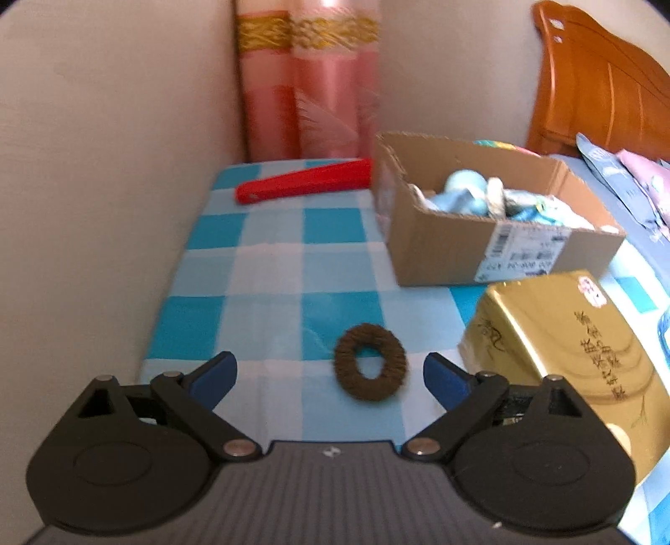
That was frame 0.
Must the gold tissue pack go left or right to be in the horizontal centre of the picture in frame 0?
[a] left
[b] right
[a]
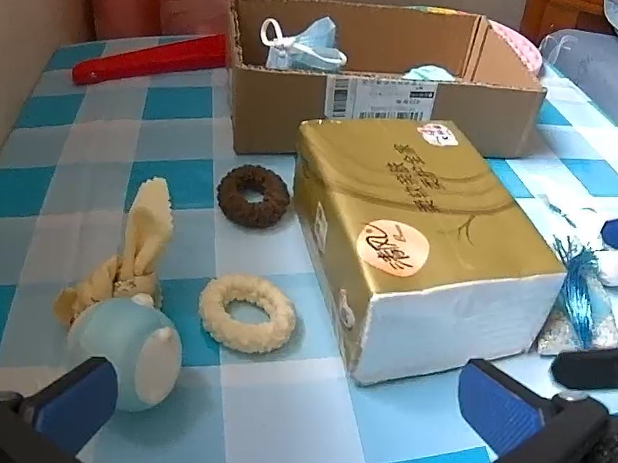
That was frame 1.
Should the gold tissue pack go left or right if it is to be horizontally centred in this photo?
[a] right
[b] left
[b]
